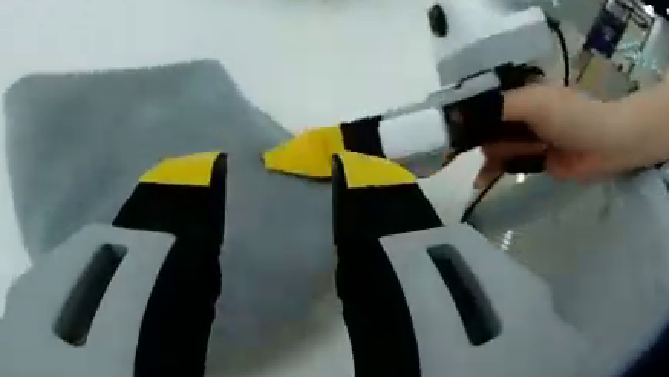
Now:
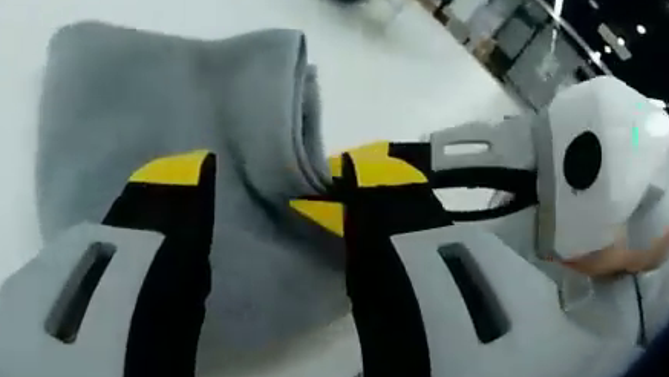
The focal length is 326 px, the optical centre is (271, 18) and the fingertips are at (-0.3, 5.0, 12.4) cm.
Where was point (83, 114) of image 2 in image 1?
[44, 158]
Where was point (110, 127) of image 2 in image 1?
[70, 165]
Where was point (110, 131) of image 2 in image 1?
[70, 168]
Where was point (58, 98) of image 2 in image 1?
[20, 150]
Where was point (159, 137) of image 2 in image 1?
[117, 163]
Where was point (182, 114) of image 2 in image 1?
[136, 138]
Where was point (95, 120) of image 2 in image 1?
[56, 161]
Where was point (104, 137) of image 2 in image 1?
[65, 175]
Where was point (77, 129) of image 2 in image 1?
[41, 173]
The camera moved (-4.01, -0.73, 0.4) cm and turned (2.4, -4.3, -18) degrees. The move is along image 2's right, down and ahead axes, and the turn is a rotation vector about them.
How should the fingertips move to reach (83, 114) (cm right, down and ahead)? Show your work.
In image 1: (44, 158)
Lens distortion: too large to triangulate
Depth by eye ~ 14.2 cm
Right of the camera ~ -9.7 cm
Down from the camera ~ 4.9 cm
Offset = (right, down, depth) - fingertips = (-9.7, 4.9, 14.2) - (-0.3, 5.0, 12.4) = (-9.4, -0.1, 1.8) cm
Would closing now pinch that exact spot? no
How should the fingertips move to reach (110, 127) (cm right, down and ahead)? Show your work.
In image 1: (70, 165)
Lens distortion: too large to triangulate
Depth by eye ~ 14.6 cm
Right of the camera ~ -8.2 cm
Down from the camera ~ 5.6 cm
Offset = (right, down, depth) - fingertips = (-8.2, 5.6, 14.6) - (-0.3, 5.0, 12.4) = (-7.9, 0.6, 2.2) cm
Would closing now pinch that exact spot? no
